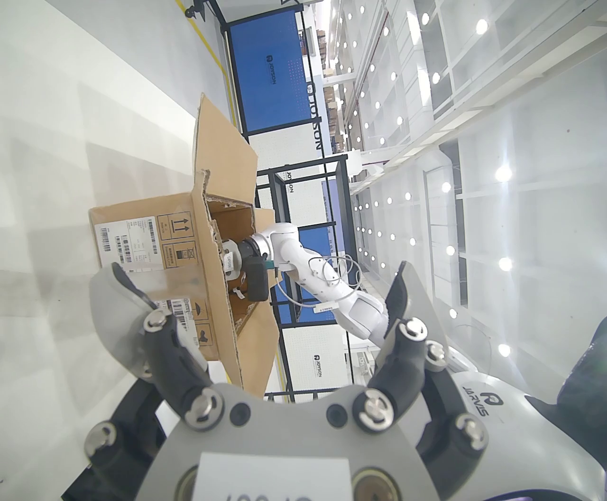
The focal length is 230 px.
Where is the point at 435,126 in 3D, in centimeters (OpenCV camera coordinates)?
(249.1, -218.7, 374.8)

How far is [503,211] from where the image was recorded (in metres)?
3.313

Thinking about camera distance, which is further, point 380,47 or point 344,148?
point 344,148

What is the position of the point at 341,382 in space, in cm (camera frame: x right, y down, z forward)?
(76.0, 189.3, 333.2)

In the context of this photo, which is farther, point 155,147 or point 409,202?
point 409,202

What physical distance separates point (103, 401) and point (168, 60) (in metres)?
2.266

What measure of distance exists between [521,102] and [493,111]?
464mm

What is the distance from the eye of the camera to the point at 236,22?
2.839 m

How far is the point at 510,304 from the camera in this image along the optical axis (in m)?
3.393

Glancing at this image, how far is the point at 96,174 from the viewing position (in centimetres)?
31.8

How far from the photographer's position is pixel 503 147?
10.265 feet

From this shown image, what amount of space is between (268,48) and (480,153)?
11.938 ft

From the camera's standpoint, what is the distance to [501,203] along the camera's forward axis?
3.324 meters

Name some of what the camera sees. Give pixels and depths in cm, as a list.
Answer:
- labelled box wall (142,233): 29.7 cm

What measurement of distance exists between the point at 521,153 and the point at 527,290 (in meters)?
1.930

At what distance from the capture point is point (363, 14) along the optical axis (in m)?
3.891

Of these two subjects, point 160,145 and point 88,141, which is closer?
point 88,141

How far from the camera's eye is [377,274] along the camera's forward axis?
6.536 metres
